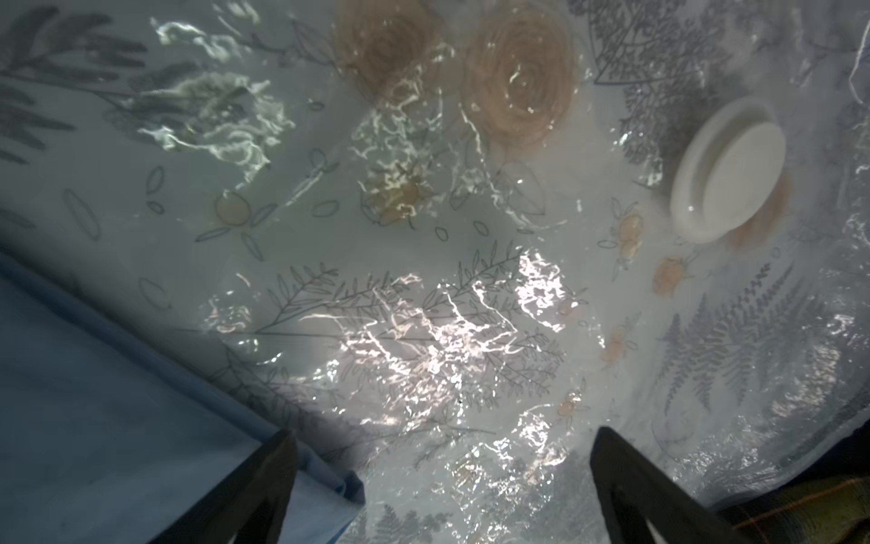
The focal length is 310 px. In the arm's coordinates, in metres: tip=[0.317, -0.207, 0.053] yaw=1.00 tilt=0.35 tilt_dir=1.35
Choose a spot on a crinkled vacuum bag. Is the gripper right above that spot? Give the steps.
Crinkled vacuum bag: pixel (355, 197)
Going straight down, the gripper lands at: (410, 370)
Error right in the picture ≈ -0.017 m
Error up in the picture ≈ 0.067 m
Picture right, in the arm's axes = (cos(yaw), sin(yaw)) = (cos(1.00), sin(1.00)) = (0.540, 0.841)
Picture up, in the arm's axes = (-sin(yaw), cos(yaw)) = (-0.841, 0.540)
Move = error right * picture right + error up * picture up = -0.017 * (0.540, 0.841) + 0.067 * (-0.841, 0.540) = (-0.066, 0.022) m
New position = tip + move = (0.317, -0.207) + (-0.066, 0.022) = (0.251, -0.185) m
Distance to move = sqrt((-0.066)^2 + 0.022^2) = 0.070 m
Lined up (within 0.02 m)? 0.070 >= 0.02, so no
